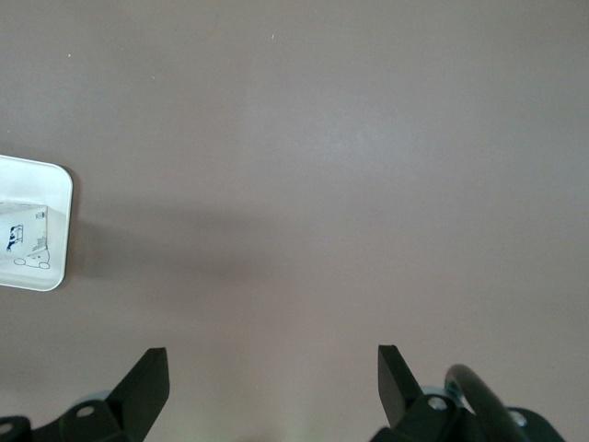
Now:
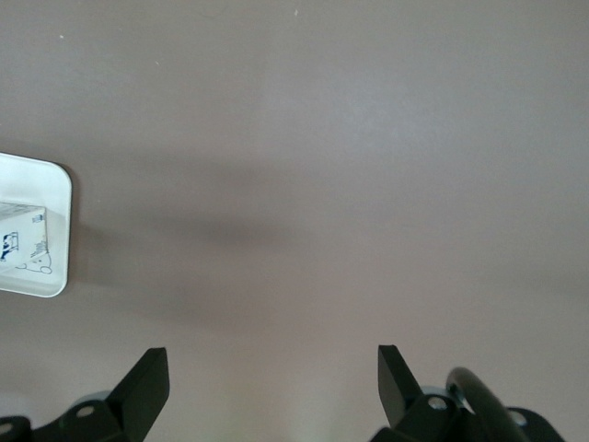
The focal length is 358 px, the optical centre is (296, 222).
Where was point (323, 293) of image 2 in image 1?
[303, 279]
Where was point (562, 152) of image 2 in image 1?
[500, 150]
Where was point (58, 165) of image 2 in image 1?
[60, 167]
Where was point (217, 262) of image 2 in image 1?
[206, 254]
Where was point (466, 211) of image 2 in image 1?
[424, 202]
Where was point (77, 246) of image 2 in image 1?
[75, 242]
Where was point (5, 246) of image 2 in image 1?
[12, 237]
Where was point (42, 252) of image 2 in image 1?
[42, 248]
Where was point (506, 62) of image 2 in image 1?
[448, 76]
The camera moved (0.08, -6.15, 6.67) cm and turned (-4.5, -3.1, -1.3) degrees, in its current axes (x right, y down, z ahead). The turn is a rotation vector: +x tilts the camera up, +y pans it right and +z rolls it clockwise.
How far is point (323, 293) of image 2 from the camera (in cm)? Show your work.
Match in image 1: (303, 279)
Lens distortion: small
Corrected for the turn = (303, 279) rotated by (4.5, 3.1, 1.3) degrees = (321, 251)
Disparity in y = 251 − 293 = -42 px
Pixels from centre = 251 − 222 = 29 px
Depth = (focal length × move down − pixels from centre × move ahead) ÷ disparity = (358 × (-6.15) − 29 × 6.67) ÷ (-42) = (-2201.7 − 193.43) ÷ (-42) = -2395.13 ÷ (-42) = 57.0 cm
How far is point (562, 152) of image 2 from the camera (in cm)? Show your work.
Match in image 1: (500, 150)
Lens distortion: small
Corrected for the turn = (500, 150) rotated by (4.5, 3.1, 1.3) degrees = (533, 122)
Disparity in y = 122 − 152 = -30 px
Pixels from centre = 122 − 222 = -100 px
Depth = (focal length × move down − pixels from centre × move ahead) ÷ disparity = (358 × (-6.15) − (-100) × 6.67) ÷ (-30) = (-2201.7 − (-667)) ÷ (-30) = -1534.7 ÷ (-30) = 51.2 cm
